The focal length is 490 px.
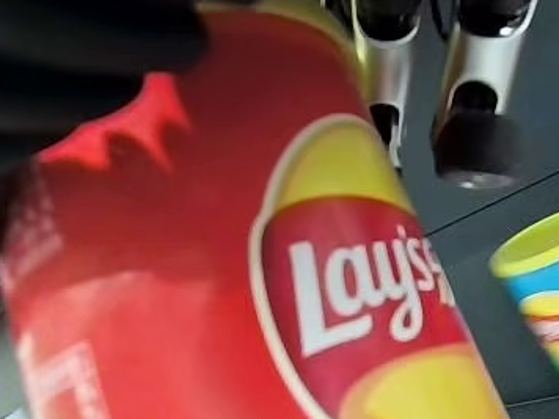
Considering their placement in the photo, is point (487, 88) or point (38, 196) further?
point (487, 88)

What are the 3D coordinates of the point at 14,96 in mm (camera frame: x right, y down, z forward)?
(-28, -12, 57)

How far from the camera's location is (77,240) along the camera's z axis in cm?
7.3

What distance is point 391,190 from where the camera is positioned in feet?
0.26

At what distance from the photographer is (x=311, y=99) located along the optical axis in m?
0.08

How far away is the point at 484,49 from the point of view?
0.369 feet

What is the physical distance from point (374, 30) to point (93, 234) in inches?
3.15

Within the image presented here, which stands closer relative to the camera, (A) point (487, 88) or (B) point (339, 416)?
(B) point (339, 416)

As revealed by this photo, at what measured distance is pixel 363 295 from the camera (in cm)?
6.8

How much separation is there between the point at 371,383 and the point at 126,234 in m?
0.04

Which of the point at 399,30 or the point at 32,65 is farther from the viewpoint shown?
the point at 399,30

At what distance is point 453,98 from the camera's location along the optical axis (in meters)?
0.12

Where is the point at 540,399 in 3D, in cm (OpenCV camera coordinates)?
(25.7, 18.7, 45.6)

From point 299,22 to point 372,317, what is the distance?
1.85 inches

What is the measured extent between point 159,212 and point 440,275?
0.04 meters

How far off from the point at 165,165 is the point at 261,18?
0.03m

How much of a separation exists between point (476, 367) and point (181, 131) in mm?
57

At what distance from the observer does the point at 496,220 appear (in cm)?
44.5

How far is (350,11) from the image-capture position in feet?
0.44

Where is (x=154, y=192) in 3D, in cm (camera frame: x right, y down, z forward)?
(-1.7, -0.2, 7.1)

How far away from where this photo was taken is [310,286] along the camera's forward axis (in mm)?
67
